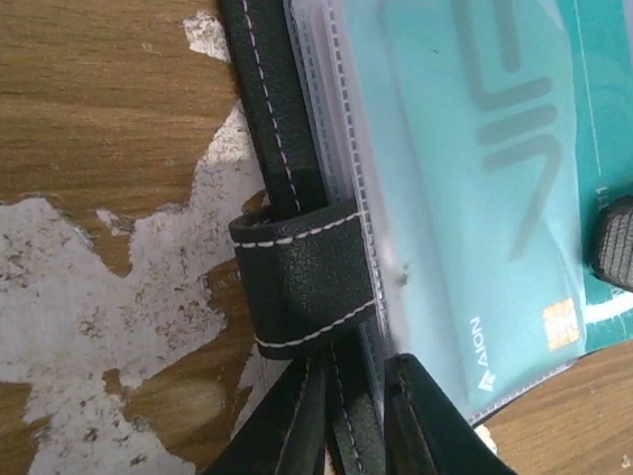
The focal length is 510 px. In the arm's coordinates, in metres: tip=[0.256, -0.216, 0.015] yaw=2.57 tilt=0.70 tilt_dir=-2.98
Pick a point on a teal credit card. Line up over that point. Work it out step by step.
Teal credit card: at (496, 78)
Spot straight below the gripper: (354, 388)
Error right in the picture ≈ 0.024 m
Error up in the picture ≈ 0.057 m
Picture right, in the arm's axes = (cos(yaw), sin(yaw)) = (cos(2.57), sin(2.57)) = (-0.841, 0.541)
Picture up, in the arm's axes = (-sin(yaw), cos(yaw)) = (-0.541, -0.841)
Move = error right × picture right + error up × picture up = 0.024 × (-0.841, 0.541) + 0.057 × (-0.541, -0.841) = (-0.051, -0.035) m
Target = tip + move = (0.256, -0.216) + (-0.051, -0.035) = (0.205, -0.251) m
Distance to move = √((-0.051)² + (-0.035)²) = 0.062 m
Lined up before the move (within 0.02 m)? 0.062 ≥ 0.02, so no
